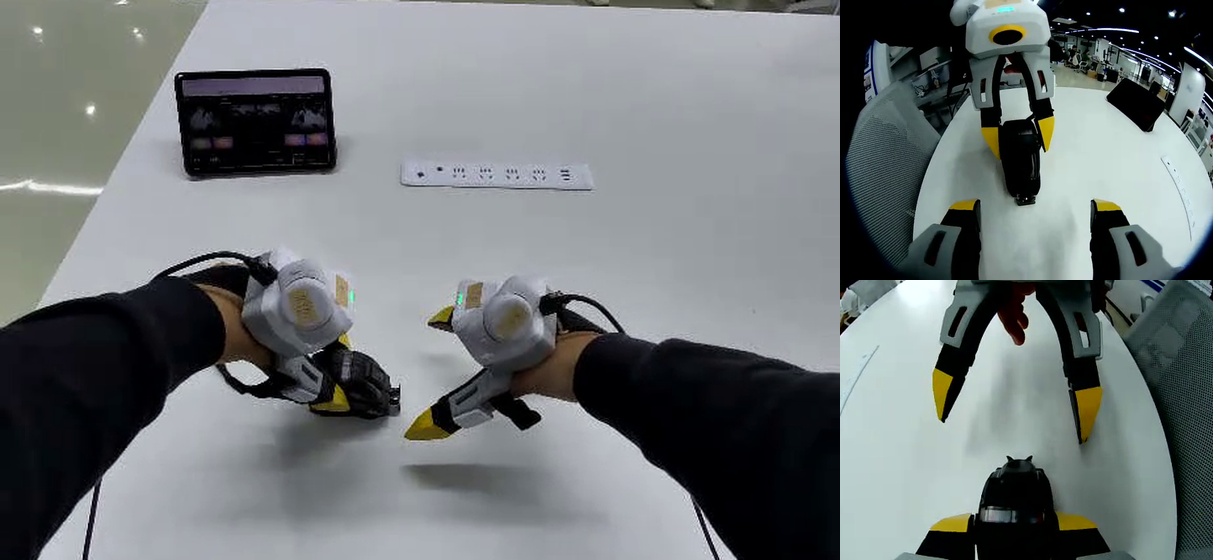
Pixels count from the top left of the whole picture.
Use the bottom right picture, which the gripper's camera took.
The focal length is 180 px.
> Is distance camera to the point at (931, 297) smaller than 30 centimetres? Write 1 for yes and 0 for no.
0
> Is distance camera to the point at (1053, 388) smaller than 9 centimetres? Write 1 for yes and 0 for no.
0
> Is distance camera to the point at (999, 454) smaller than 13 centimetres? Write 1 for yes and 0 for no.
0
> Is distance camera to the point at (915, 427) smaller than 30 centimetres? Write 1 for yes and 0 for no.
1
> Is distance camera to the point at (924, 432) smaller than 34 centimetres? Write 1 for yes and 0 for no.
1
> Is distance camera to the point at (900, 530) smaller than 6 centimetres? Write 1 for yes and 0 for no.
0
